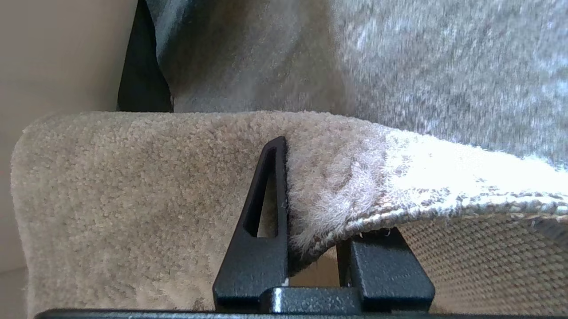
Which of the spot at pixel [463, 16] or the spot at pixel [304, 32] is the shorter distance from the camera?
spot at pixel [463, 16]

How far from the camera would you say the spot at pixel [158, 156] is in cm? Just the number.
16.3

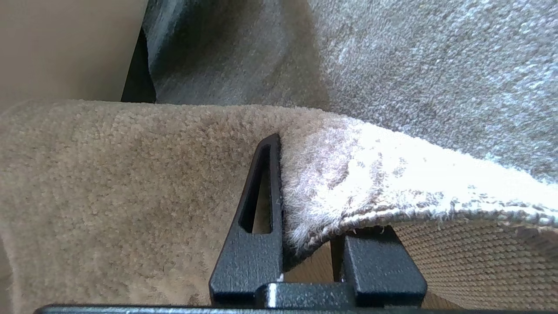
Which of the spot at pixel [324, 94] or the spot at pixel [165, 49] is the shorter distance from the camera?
spot at pixel [324, 94]

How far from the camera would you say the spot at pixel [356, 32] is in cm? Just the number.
26.0

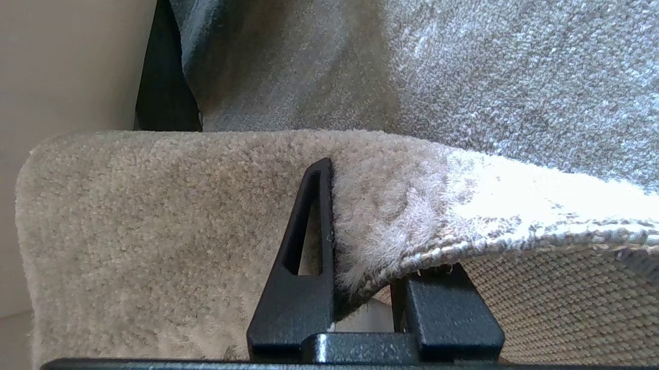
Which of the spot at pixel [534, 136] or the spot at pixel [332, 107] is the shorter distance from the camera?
spot at pixel [534, 136]

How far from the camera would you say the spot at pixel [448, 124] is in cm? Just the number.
23.5

